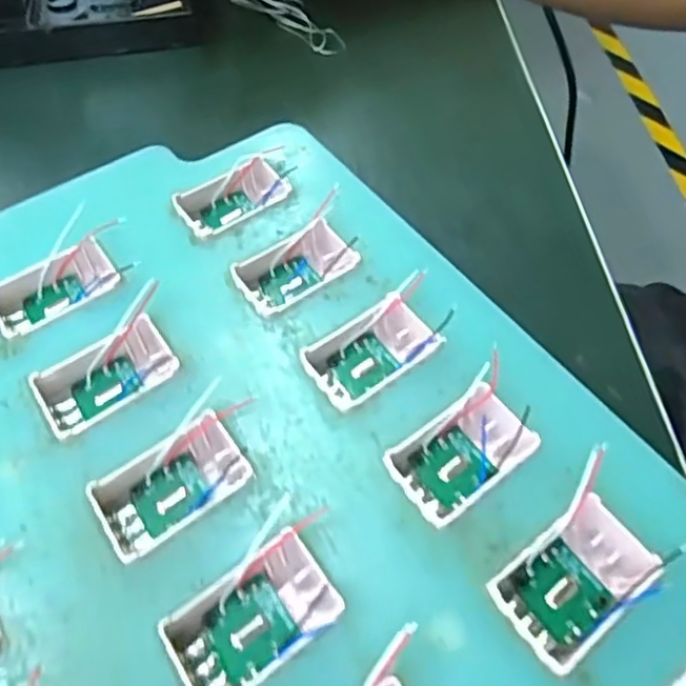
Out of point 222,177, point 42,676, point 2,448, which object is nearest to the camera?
point 42,676

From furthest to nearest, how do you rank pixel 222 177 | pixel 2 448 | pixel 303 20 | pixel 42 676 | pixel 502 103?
pixel 303 20, pixel 502 103, pixel 222 177, pixel 2 448, pixel 42 676

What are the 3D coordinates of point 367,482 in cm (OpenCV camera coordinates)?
(0.5, 2.9, 15.8)

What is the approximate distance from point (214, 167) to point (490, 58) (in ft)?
0.484

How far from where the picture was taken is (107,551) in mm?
148

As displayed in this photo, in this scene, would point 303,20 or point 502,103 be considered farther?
point 303,20

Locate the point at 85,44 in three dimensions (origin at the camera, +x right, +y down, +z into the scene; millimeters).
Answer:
(-109, -126, 275)

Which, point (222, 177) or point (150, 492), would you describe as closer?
point (150, 492)

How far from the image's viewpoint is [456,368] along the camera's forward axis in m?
0.173

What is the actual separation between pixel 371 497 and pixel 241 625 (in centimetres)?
3.6

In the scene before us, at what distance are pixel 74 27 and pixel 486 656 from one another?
0.266 m

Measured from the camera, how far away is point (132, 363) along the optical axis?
0.181 m

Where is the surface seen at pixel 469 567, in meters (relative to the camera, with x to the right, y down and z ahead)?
(0.025, 0.043, 0.150)

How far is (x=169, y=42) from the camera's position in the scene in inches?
11.15

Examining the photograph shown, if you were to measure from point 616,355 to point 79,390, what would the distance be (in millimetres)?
150

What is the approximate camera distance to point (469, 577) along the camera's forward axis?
0.488 feet

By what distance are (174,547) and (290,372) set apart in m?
0.046

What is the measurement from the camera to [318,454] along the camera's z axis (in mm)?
161

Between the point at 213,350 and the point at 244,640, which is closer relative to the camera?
the point at 244,640

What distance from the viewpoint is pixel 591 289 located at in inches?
8.70

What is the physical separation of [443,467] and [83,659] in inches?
3.23

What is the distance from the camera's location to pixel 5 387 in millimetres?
166

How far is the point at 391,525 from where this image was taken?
0.154 meters
